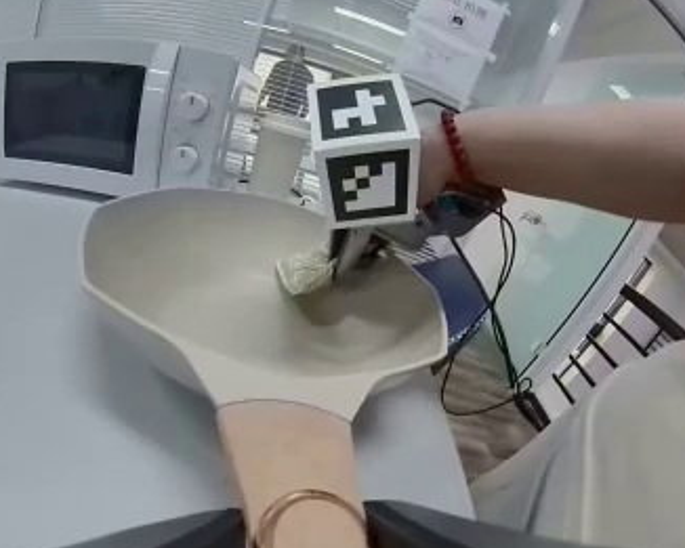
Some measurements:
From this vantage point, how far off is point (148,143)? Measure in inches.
Point (148,143) sits about 16.4 in away.
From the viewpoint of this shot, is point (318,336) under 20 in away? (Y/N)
Y
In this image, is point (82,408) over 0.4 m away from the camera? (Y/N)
N
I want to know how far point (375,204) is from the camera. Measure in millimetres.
That's 226 mm.
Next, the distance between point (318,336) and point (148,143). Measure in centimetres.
I get 38.2 cm.
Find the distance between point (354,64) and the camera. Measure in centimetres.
I'd say 118.2 cm.
